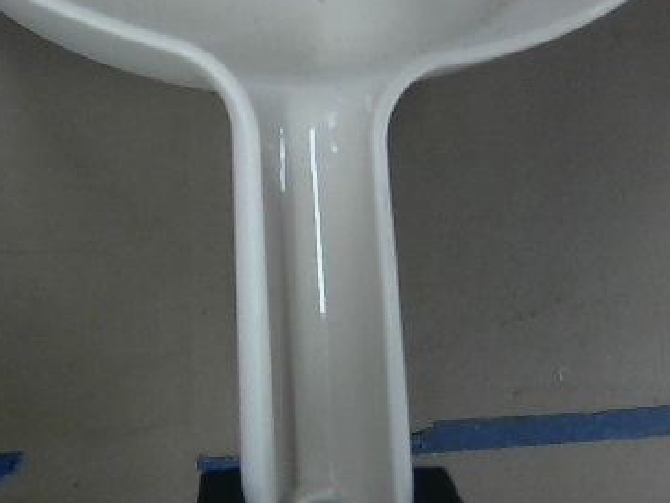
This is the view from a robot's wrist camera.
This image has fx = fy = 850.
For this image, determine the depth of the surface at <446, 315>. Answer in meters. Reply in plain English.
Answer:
Estimated at 0.278 m.
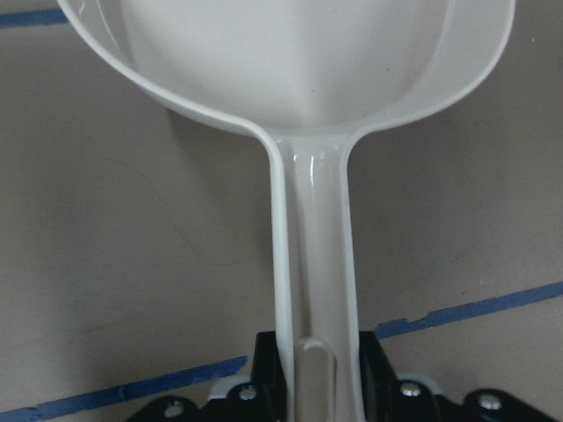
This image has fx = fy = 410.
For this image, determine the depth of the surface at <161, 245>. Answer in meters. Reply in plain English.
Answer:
Estimated at 0.261 m.
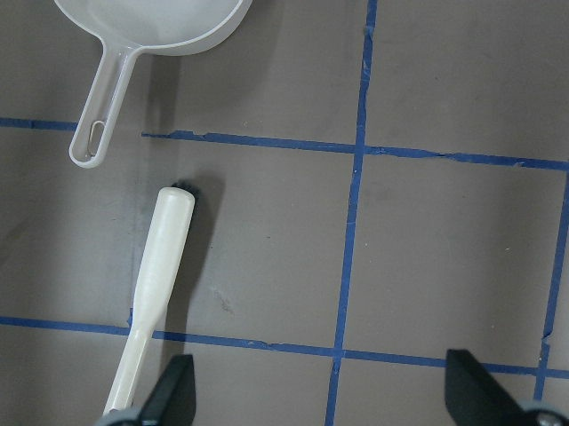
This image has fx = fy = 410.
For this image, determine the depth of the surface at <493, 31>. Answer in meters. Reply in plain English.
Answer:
Estimated at 0.447 m.
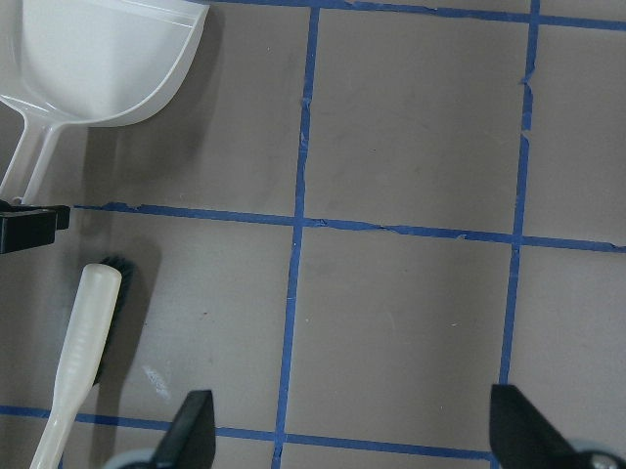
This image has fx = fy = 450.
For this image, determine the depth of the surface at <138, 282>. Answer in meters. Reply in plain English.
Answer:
Estimated at 0.502 m.
